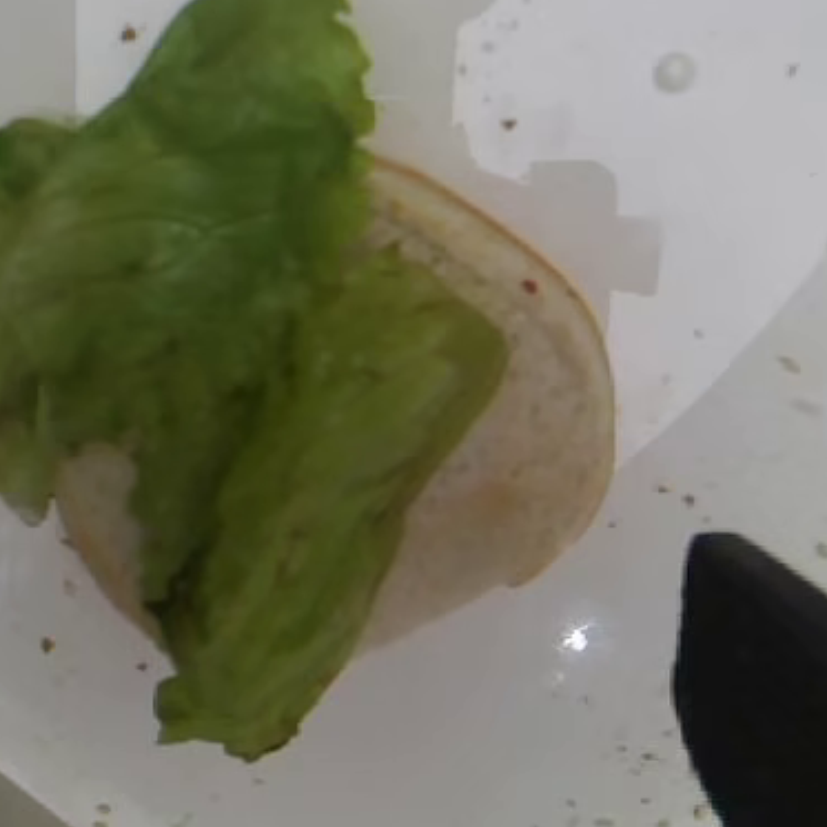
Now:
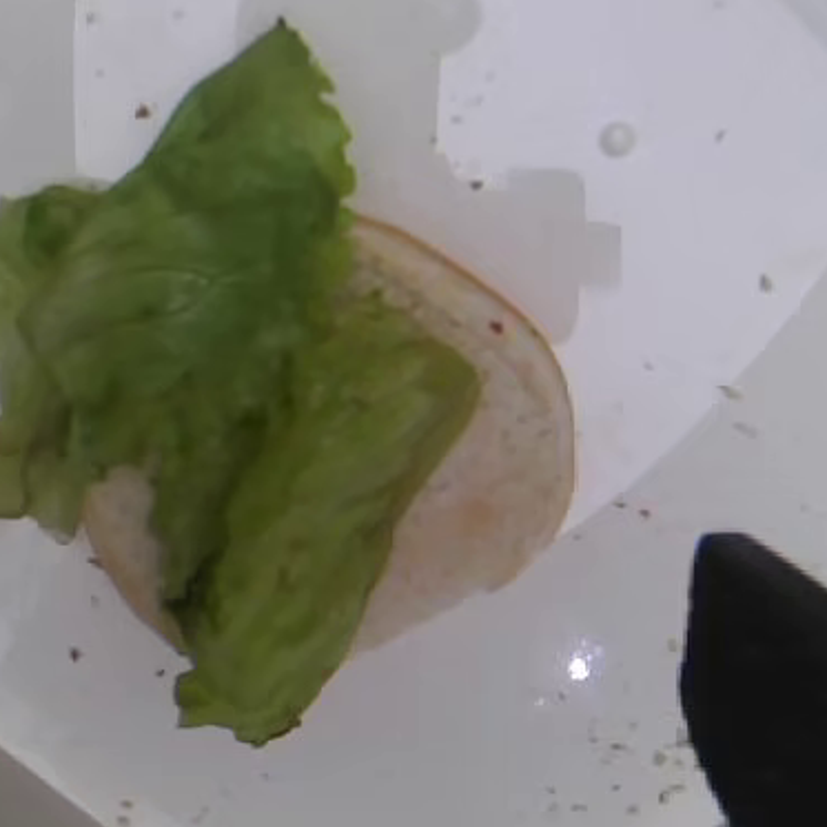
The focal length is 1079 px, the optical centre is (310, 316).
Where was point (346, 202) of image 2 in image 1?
[363, 142]
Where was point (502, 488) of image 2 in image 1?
[530, 472]
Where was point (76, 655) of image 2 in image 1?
[48, 645]
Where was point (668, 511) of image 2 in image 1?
[715, 497]
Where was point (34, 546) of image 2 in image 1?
[0, 527]
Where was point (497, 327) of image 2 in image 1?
[530, 285]
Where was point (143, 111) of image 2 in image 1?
[128, 34]
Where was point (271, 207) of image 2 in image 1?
[274, 144]
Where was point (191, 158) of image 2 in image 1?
[182, 86]
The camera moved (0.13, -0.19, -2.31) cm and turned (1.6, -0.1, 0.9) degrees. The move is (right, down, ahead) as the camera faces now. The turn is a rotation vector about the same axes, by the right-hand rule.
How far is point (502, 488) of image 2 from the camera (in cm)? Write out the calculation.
Match in image 1: (530, 472)
Lens distortion: small
Corrected for the turn = (530, 472) rotated by (-1.6, 0.1, -0.9) degrees = (536, 499)
Parallax in x = 536 - 502 = 34 px
Pixels from centre = 536 - 310 = 226 px
Depth = (focal length × move right - pixels from centre × move ahead) / parallax = (1079 × 0.13 - 226 × (-2.31)) / 34 = (140.27 - (-522.06)) / 34 = 662.33 / 34 = 19.5 cm
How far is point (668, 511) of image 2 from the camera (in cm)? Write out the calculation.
Match in image 1: (715, 497)
Lens distortion: small
Corrected for the turn = (715, 497) rotated by (-1.6, 0.1, -0.9) degrees = (722, 522)
Parallax in x = 722 - 668 = 54 px
Pixels from centre = 722 - 310 = 412 px
Depth = (focal length × move right - pixels from centre × move ahead) / parallax = (1079 × 0.13 - 412 × (-2.31)) / 54 = (140.27 - (-951.72)) / 54 = 1091.99 / 54 = 20.2 cm
